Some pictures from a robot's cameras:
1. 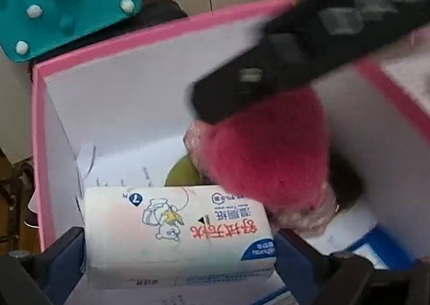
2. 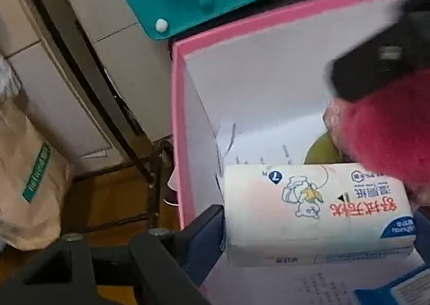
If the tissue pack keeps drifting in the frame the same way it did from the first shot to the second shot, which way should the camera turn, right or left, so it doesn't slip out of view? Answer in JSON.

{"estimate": "right"}

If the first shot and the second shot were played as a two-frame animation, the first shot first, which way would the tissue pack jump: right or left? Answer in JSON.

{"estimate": "right"}

